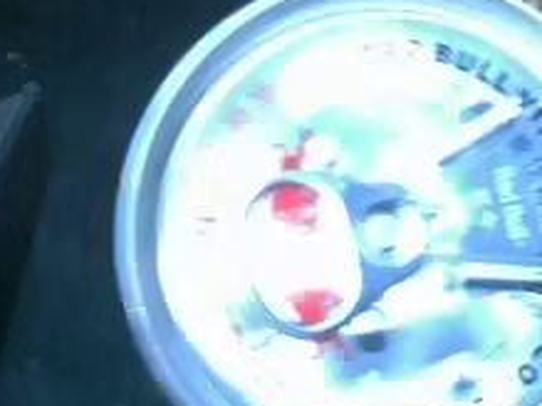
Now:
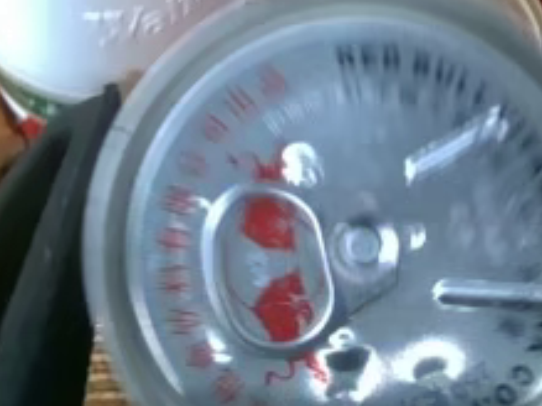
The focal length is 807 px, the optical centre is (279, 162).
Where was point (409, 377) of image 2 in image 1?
moved
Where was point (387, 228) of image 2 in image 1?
moved
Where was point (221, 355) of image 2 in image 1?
moved
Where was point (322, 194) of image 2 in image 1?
moved
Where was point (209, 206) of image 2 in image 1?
moved
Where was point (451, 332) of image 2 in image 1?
moved
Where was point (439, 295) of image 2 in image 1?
moved
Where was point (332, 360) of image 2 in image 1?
moved
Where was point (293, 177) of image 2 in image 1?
moved
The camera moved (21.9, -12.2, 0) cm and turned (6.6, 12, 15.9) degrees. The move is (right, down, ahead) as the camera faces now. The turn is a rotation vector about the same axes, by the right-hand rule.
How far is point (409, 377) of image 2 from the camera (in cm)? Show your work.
Match in image 1: it moved, so can't triangulate
Depth by eye ≈ 8.6 cm
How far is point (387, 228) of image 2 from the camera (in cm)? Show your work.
Match in image 1: it moved, so can't triangulate
Depth by eye ≈ 8.8 cm
